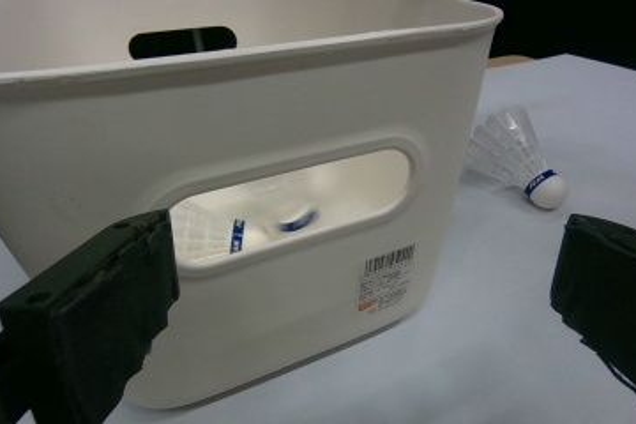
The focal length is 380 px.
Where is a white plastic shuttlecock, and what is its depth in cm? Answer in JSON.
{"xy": [504, 154], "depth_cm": 29.9}
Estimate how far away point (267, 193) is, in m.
0.309
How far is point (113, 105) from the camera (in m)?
0.088
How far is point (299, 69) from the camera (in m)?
0.102
